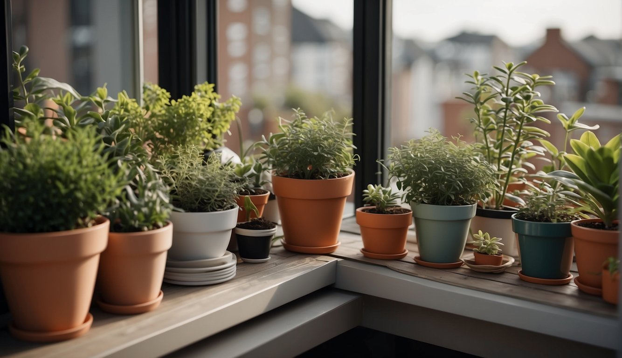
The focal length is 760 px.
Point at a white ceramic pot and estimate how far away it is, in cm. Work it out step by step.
Position in the image: (201, 234)
Edges: (169, 250), (237, 219)
Apparent span = sqrt((237 - 169)^2 + (250 - 219)^2) = 75 px
Physical span ≈ 13.8 cm
Depth = focal length * physical span / apparent span = 760 * 13.8 / 75 = 139.8 cm
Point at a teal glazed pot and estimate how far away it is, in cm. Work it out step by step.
Position in the image: (441, 230)
Edges: (431, 262), (450, 205)
Apparent span = sqrt((450 - 431)^2 + (262 - 205)^2) = 60 px
Physical span ≈ 11.8 cm
Depth = focal length * physical span / apparent span = 760 * 11.8 / 60 = 149.5 cm
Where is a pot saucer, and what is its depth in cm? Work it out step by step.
Position in the image: (53, 333)
Edges: (11, 334), (90, 327)
Apparent span = sqrt((90 - 11)^2 + (334 - 327)^2) = 79 px
Physical span ≈ 12.4 cm
Depth = focal length * physical span / apparent span = 760 * 12.4 / 79 = 119.3 cm
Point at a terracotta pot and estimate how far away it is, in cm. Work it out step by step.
Position in the image: (133, 270)
Edges: (113, 313), (169, 221)
Apparent span = sqrt((169 - 113)^2 + (313 - 221)^2) = 108 px
Physical span ≈ 18.0 cm
Depth = focal length * physical span / apparent span = 760 * 18.0 / 108 = 126.7 cm
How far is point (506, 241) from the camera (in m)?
1.58
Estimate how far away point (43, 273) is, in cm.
116.3
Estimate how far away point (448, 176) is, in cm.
148.1
